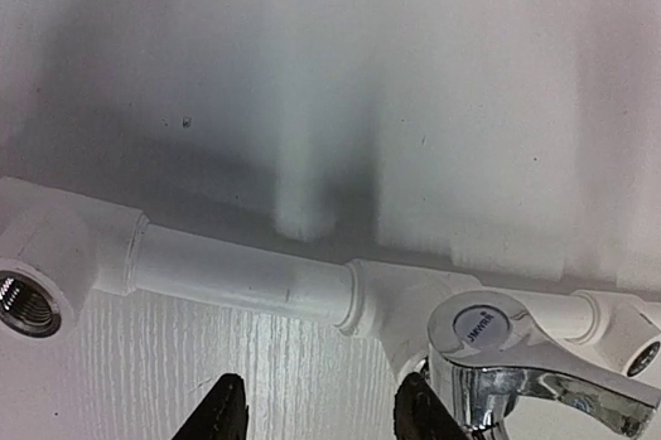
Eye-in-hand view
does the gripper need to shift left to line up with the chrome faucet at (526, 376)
No
